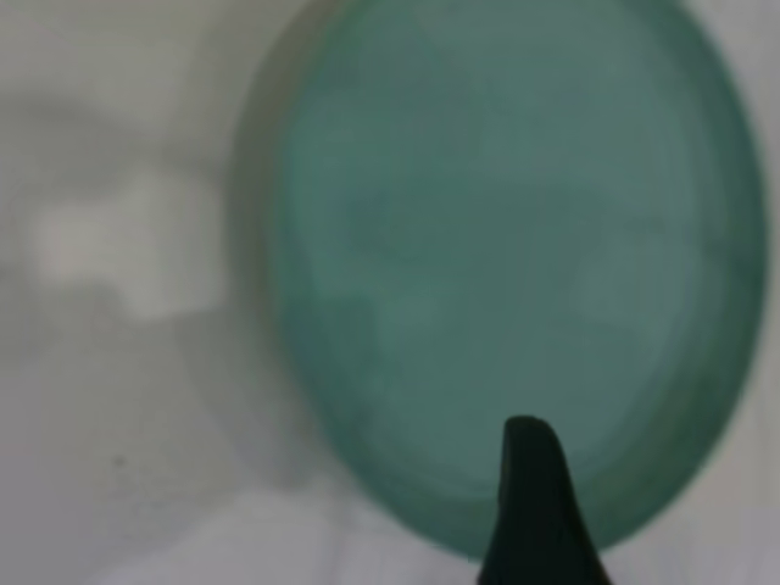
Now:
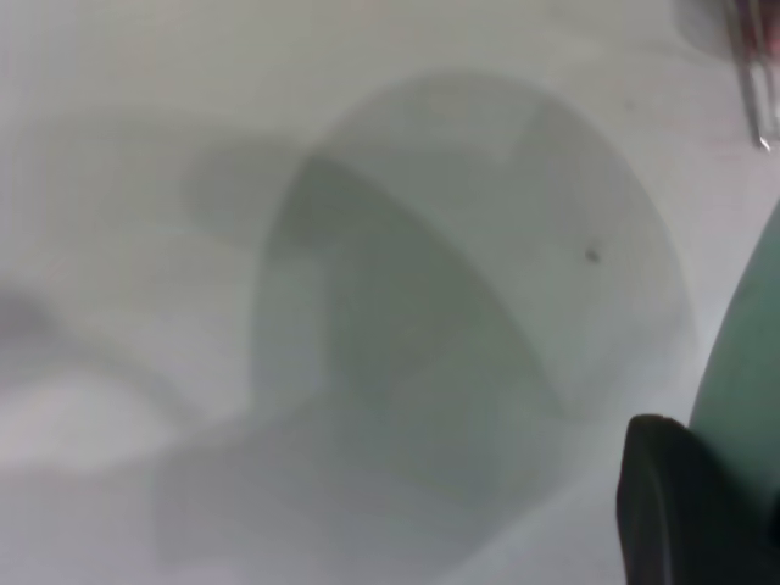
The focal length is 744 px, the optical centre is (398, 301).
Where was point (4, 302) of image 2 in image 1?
[598, 261]
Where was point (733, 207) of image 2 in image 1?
out of view
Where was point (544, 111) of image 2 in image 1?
out of view
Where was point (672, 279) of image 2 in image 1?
out of view
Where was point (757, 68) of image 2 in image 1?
out of view
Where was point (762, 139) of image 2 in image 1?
out of view
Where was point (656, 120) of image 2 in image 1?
out of view
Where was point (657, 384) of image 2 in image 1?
out of view
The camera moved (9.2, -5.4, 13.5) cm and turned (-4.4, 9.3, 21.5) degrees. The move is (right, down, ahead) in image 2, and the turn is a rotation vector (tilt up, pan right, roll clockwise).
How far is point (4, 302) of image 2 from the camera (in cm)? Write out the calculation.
Same point in image 1: (598, 261)
Lens distortion: small
Without the rotation = (598, 261) rotated by (4.4, -9.3, -21.5) degrees = (439, 159)
Disparity in x = 439 − 4 = 435 px
Pixels from centre = 439 − 398 = 41 px
Depth = (focal length × move right − pixels from centre × move ahead) ÷ disparity = (744 × 9.2 − 41 × 13.5) ÷ 435 = (6844.8 − 553.5) ÷ 435 = 6291.3 ÷ 435 = 14.5 cm
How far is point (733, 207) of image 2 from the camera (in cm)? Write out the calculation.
Same point in image 1: out of view, so can't triangulate
Estimated depth ≈ 34.9 cm
